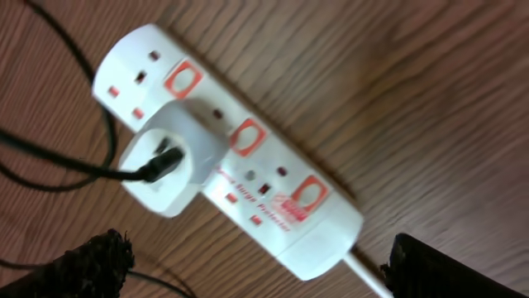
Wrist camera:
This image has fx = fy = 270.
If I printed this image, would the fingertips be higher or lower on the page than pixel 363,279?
Higher
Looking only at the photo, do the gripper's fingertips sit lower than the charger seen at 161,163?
Yes
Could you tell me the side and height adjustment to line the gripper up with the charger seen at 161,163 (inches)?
Left by 1.9 inches; up by 0.4 inches
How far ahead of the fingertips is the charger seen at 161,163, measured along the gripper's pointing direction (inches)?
1.6 inches
